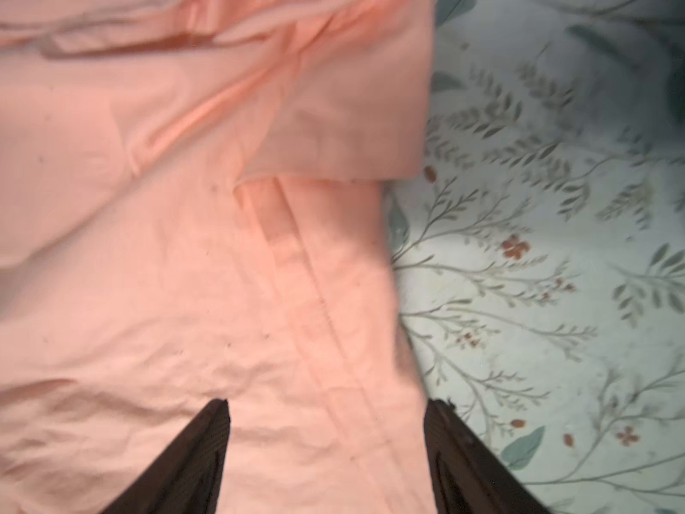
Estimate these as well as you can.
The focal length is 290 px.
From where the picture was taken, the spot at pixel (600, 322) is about 7.0 in away.
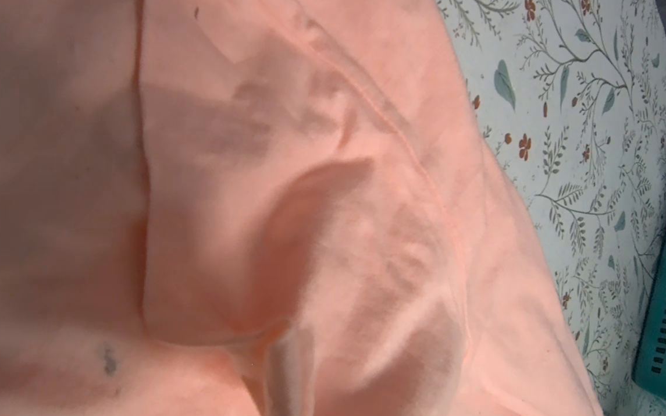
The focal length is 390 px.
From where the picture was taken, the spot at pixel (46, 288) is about 3.8 in away.
